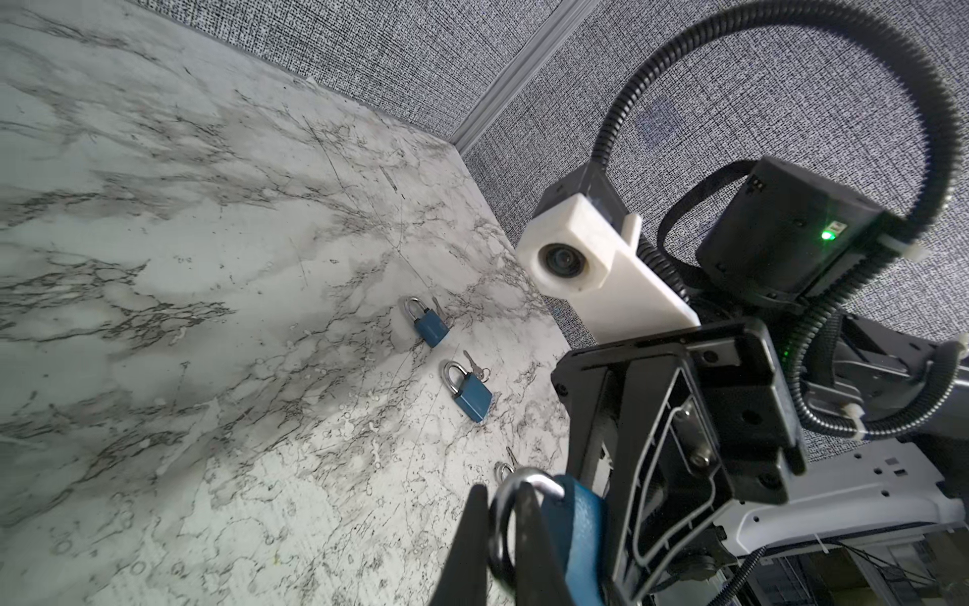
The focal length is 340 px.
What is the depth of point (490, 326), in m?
0.522
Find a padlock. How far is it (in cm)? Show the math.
Position in the image: (472, 396)
Edge pixels: (444, 364), (487, 413)
Span in pixels = sqrt((487 - 444)^2 + (413 - 364)^2) = 65 px
Physical span: about 7.3 cm
Depth = focal length * physical span / span in pixels = 340 * 7.3 / 65 = 38.2 cm
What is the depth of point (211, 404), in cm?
22.3
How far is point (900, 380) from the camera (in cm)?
21.1
